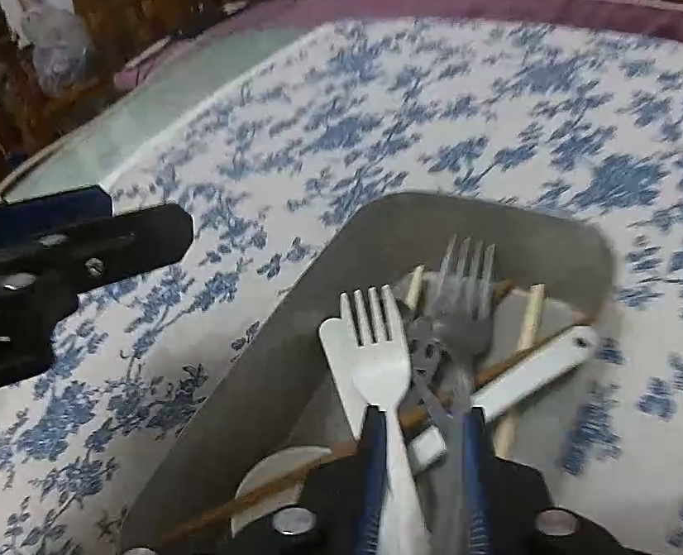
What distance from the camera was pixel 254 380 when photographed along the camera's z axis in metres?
0.204

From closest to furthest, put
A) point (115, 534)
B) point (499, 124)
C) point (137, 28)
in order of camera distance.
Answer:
point (115, 534) → point (499, 124) → point (137, 28)

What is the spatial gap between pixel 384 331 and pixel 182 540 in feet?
0.395

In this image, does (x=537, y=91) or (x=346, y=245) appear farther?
(x=537, y=91)

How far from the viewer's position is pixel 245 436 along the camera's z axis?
20.5 cm

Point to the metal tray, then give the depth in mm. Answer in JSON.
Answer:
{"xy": [260, 369], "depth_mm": 206}

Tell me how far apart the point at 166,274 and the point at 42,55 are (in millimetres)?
1679

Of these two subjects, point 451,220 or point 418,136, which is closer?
point 451,220

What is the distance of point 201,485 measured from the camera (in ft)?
0.612

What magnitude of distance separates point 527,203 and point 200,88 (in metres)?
0.508

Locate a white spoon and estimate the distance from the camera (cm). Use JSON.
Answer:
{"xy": [509, 382], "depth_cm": 18.5}

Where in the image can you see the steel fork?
[456,403]

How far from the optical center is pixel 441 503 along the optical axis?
0.552ft

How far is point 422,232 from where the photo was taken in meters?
0.250

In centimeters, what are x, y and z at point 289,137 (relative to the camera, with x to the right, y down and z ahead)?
(-4.8, -12.4, 44.5)

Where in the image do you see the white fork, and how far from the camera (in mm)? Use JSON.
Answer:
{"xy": [377, 353], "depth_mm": 206}

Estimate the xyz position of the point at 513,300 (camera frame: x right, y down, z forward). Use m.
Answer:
(0.084, 0.011, 0.240)

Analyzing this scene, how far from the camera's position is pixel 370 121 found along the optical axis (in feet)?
1.381

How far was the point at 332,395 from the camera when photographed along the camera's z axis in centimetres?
23.5

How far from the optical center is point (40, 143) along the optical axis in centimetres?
132.7

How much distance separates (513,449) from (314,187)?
24.3 centimetres
